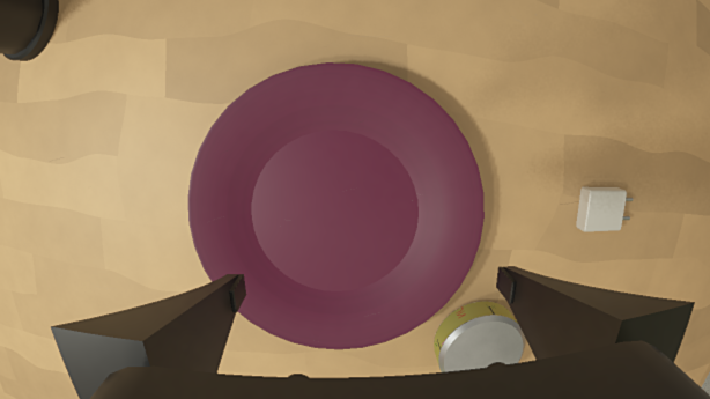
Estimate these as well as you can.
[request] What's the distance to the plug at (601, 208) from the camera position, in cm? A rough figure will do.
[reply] Maybe 30 centimetres.
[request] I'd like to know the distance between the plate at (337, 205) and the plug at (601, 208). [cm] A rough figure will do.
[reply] Approximately 24 centimetres.
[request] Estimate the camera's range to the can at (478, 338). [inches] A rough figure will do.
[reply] Depth: 12 inches.
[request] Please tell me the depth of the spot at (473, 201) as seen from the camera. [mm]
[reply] Roughly 298 millimetres from the viewpoint.
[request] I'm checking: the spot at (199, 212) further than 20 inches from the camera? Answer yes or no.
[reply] No.
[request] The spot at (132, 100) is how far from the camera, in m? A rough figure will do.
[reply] It's roughly 0.30 metres from the lens.
